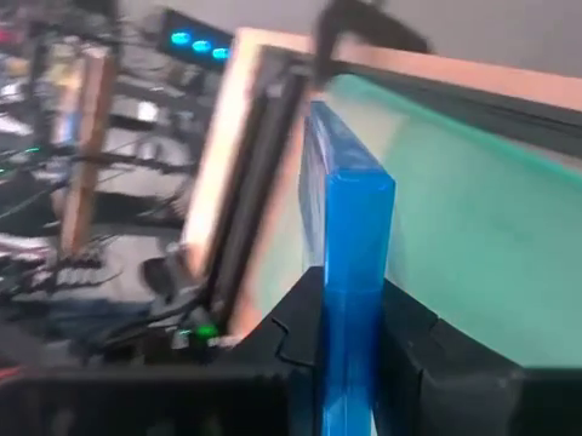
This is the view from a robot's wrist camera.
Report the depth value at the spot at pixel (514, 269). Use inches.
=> Its depth is about 8.5 inches.
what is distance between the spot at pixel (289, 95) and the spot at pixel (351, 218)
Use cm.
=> Around 34.5 centimetres.
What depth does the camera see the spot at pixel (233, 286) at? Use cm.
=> The spot at pixel (233, 286) sits about 46.8 centimetres away.
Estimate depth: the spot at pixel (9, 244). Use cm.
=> It's about 206.5 centimetres away.
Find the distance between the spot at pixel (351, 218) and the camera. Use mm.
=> 75 millimetres, roughly.
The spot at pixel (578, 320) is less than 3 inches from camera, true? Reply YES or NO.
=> NO.
